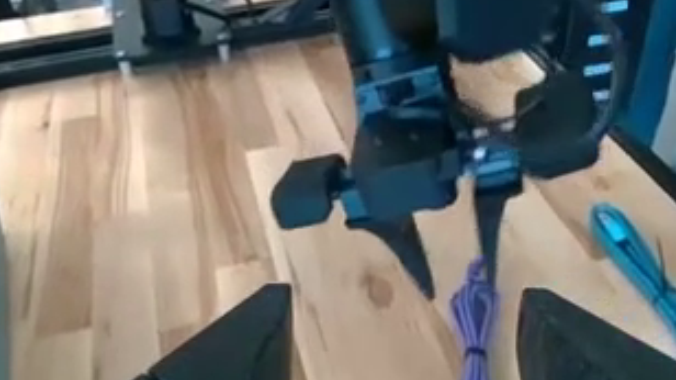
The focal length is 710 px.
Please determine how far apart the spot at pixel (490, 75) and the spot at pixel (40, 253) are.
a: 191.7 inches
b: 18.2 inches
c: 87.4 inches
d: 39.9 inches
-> b
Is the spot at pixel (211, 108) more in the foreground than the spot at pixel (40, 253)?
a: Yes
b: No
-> b
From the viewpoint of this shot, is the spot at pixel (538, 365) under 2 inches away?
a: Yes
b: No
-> b
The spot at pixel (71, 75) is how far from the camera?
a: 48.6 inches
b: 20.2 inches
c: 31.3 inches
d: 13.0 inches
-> c
